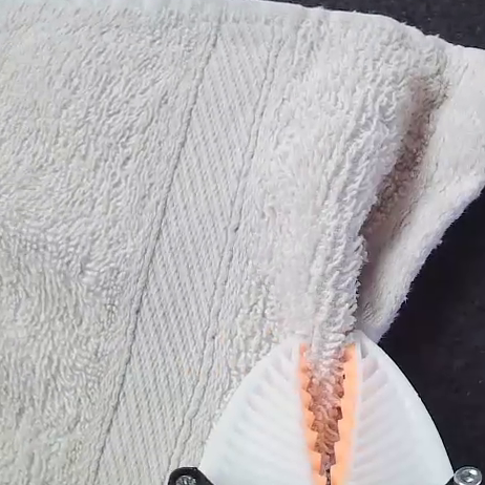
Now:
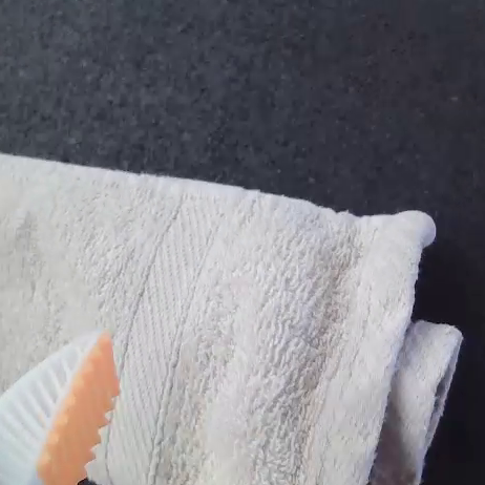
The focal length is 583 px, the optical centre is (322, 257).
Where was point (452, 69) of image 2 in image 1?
out of view
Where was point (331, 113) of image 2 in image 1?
out of view
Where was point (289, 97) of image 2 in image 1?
out of view
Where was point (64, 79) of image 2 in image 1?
out of view
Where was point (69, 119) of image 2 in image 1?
out of view
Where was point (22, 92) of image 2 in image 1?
out of view
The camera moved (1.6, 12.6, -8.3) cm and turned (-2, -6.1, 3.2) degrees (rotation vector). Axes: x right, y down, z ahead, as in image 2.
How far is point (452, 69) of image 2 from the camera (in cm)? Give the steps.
Same point in image 1: out of view, so can't triangulate
Depth by eye ≈ 18.0 cm
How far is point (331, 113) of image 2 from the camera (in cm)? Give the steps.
Same point in image 1: out of view, so can't triangulate
Depth by eye ≈ 18.5 cm
